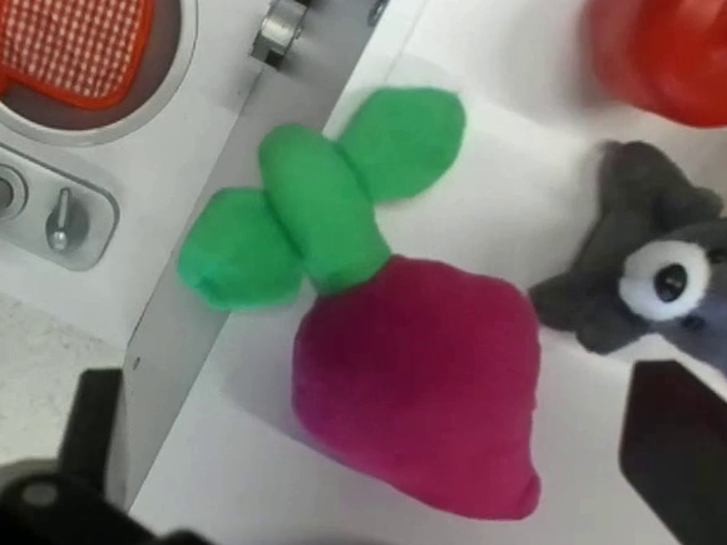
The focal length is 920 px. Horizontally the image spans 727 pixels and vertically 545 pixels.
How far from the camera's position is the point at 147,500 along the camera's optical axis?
25.8 centimetres

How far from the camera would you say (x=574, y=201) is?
261mm

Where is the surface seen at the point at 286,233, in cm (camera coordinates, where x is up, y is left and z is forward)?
(1.0, 2.0, 23.6)

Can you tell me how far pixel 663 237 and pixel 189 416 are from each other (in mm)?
130

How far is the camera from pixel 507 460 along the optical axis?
9.17 inches

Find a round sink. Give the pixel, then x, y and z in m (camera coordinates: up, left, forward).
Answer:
[159, 58], at (0.149, 0.141, 0.628)

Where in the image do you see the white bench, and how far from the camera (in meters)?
[227, 452], 0.260 meters

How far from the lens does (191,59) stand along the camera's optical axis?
612 mm

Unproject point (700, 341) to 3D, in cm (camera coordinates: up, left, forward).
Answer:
(-1.6, -7.5, 22.3)

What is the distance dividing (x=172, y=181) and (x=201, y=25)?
0.105 metres

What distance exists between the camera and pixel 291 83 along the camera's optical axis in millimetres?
376

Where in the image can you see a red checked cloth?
(78, 16)

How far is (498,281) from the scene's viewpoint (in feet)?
0.783

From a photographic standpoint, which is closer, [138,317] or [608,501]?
[608,501]

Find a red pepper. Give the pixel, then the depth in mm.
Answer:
(711,34), 209 mm

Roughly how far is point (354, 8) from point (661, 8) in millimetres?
113

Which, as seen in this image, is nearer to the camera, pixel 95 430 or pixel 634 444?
pixel 95 430

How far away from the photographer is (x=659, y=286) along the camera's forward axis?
0.705 feet

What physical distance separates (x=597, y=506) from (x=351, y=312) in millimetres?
108

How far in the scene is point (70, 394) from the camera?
112.1 cm

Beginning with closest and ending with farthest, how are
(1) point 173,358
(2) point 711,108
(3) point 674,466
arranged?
1. (3) point 674,466
2. (2) point 711,108
3. (1) point 173,358
